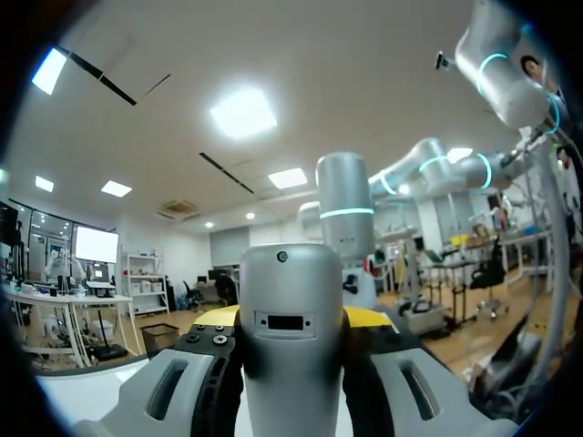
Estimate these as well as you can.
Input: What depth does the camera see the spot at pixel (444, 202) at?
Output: Estimated at 12.9 ft.
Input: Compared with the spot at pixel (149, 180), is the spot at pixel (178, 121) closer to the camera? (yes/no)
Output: yes
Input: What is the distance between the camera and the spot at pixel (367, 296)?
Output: 1.0 ft from the camera.
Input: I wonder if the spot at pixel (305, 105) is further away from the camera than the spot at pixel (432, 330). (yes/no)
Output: yes
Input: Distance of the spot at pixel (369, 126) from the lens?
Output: 7.4 ft.
